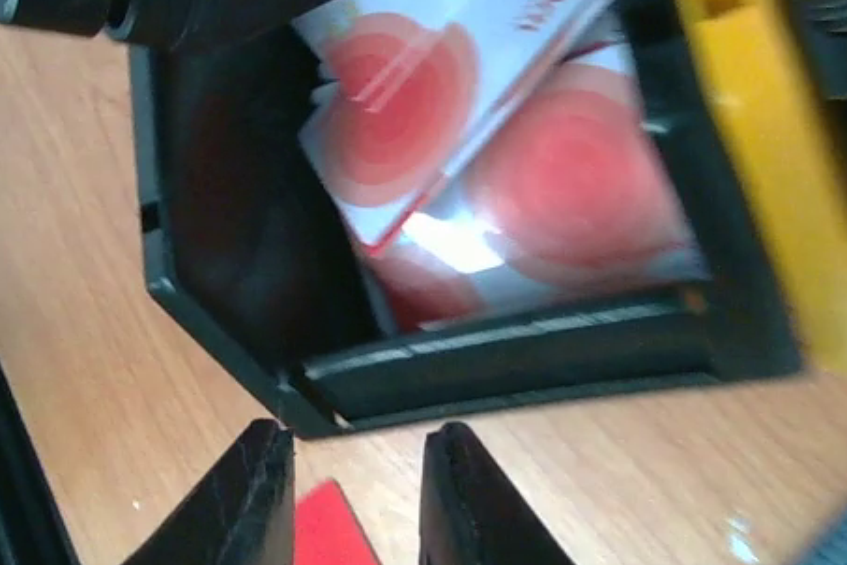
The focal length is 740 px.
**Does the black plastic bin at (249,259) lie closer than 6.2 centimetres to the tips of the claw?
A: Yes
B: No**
B

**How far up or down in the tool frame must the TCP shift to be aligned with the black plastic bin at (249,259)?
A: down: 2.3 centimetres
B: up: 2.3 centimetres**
A

